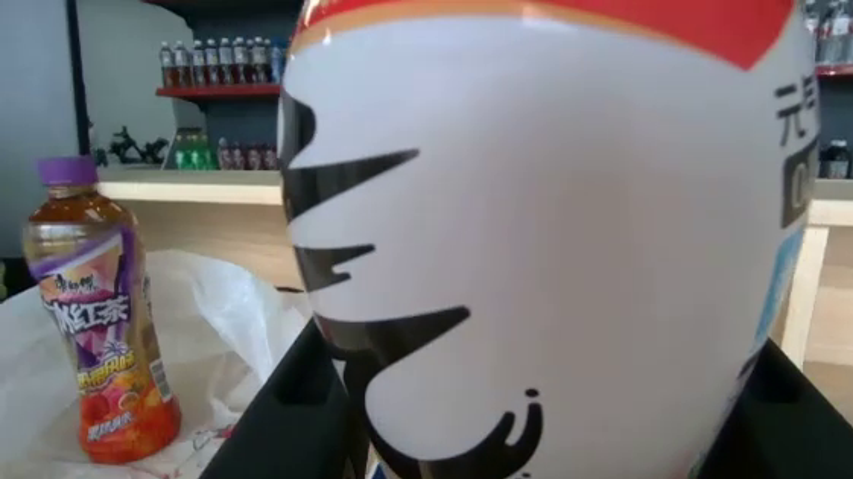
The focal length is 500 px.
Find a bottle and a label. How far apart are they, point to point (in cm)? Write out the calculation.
Bottle: at (82, 242), depth ~ 31.9 cm
Label: at (88, 295), depth ~ 32.5 cm
Offset in the image plane ~ 3.4 cm
Depth offset = 32.5 - 31.9 = 0.6 cm
Distance = sqrt(offset in the image plane**2 + depth offset**2) = sqrt(3.4**2 + 0.6**2) = 3.5 cm
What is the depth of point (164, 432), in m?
0.377
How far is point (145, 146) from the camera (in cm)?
294.0
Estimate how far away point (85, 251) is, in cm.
31.9
